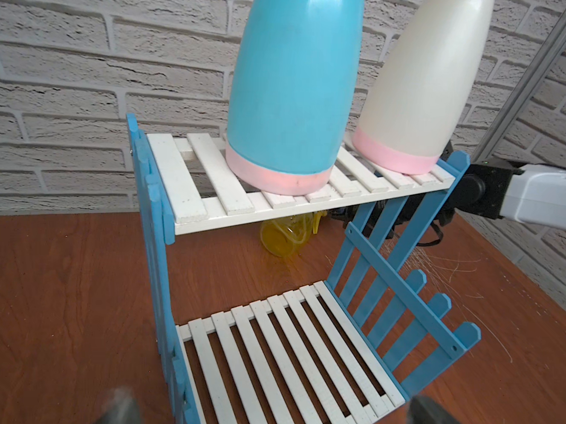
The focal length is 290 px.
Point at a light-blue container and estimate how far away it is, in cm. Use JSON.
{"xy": [298, 58], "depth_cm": 15.0}
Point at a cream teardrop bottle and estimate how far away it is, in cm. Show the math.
Location: (417, 95)
Edge pixels: (390, 53), (470, 88)
Span in the image = sqrt((470 - 390)^2 + (88 - 53)^2) = 87 px
Real span ≈ 6.9 cm
Distance = focal length * real span / span in the image = 290 * 6.9 / 87 = 23.0 cm
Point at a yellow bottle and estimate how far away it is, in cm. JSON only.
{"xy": [287, 233], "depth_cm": 53.0}
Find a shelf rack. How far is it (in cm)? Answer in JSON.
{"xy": [176, 212], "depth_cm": 16.6}
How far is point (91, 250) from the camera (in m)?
0.486
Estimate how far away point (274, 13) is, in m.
0.146
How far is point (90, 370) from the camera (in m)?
0.359
